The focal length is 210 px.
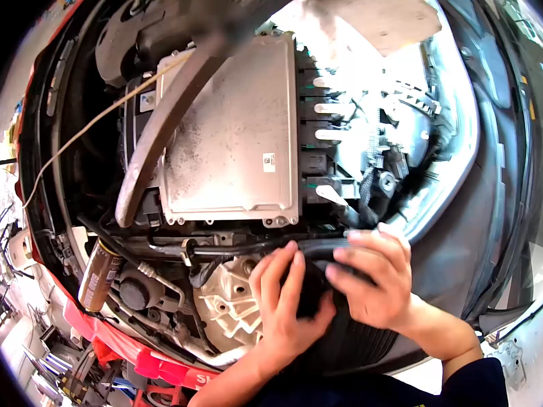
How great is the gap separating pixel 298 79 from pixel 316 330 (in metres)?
0.279

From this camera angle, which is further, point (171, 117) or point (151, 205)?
point (151, 205)

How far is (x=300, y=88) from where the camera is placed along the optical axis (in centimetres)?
19.3

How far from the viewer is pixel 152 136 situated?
0.575 ft

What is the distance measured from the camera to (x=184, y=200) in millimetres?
231

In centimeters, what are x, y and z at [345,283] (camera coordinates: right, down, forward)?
(6.8, 7.5, 17.6)

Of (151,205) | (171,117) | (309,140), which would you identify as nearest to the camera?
(171,117)

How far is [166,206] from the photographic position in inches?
9.54

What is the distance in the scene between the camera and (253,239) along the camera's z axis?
0.909 ft

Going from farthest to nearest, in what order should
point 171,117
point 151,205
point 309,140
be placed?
1. point 151,205
2. point 309,140
3. point 171,117

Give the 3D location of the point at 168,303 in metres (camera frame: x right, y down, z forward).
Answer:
(-0.222, 0.206, 0.365)

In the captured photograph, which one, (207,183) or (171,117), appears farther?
(207,183)

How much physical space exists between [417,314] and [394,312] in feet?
0.283

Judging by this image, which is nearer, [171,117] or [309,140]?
[171,117]

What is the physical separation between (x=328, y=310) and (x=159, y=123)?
0.269 metres

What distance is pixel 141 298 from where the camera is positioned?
314 mm

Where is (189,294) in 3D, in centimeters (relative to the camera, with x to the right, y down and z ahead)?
(-17.3, 18.5, 38.0)

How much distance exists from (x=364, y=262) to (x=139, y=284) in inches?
14.94

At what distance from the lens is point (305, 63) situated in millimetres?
185

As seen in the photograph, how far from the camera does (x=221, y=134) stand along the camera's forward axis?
207mm

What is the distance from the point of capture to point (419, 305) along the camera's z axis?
20.1 centimetres

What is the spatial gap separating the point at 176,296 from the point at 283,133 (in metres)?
0.406

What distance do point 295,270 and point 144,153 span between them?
0.199 m
